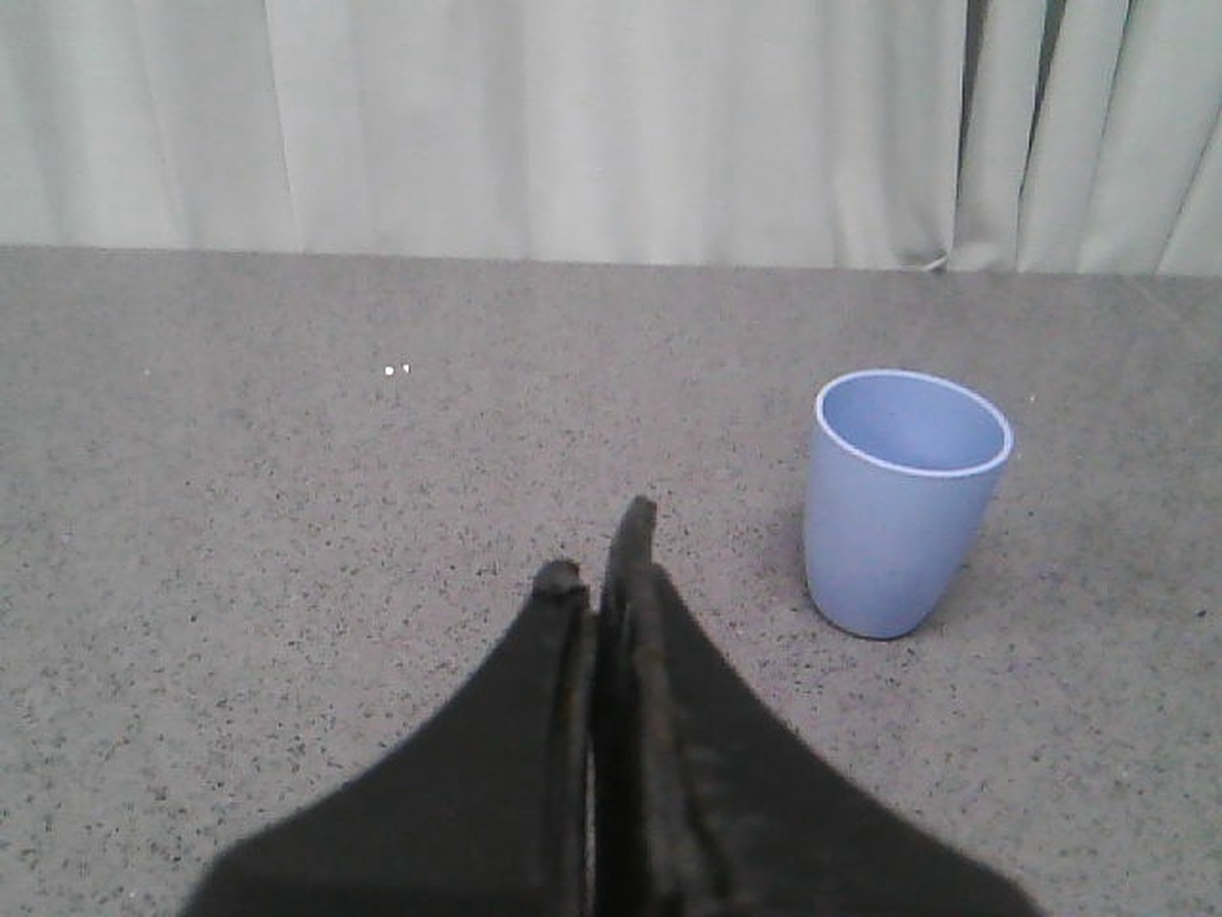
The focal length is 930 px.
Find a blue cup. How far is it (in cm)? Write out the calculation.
Pixel: (909, 449)
Edge pixels: (830, 619), (934, 377)
Size in the image = √((934 − 830)² + (619 − 377)²) = 263 px
Real size ≈ 11.9 cm
Distance = focal length × real size / size in the image = 930 × 11.9 / 263 = 42.1 cm
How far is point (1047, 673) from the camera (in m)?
0.416
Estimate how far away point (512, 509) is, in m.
0.495
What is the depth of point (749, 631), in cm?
42.9
